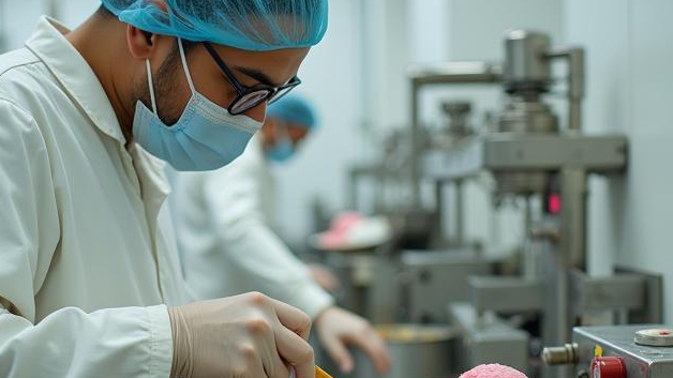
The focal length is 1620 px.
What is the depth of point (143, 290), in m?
1.80
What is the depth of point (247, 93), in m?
1.76
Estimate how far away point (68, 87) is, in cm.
174.1
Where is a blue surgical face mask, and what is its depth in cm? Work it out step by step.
Position in the image: (192, 130)
Opposite edges: (135, 112), (245, 146)
Size in pixels = sqrt((245 - 135)^2 + (146 - 112)^2) = 115 px
Real size: about 12.7 cm
Distance from the camera = focal length * real size / size in pixels = 1620 * 12.7 / 115 = 178.9 cm
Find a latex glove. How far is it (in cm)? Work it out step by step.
Position in the image: (242, 345)
Opposite edges: (174, 335), (313, 356)
Size in pixels = sqrt((313 - 174)^2 + (356 - 335)^2) = 141 px
Real size: about 13.9 cm
Distance from the camera = focal length * real size / size in pixels = 1620 * 13.9 / 141 = 159.7 cm
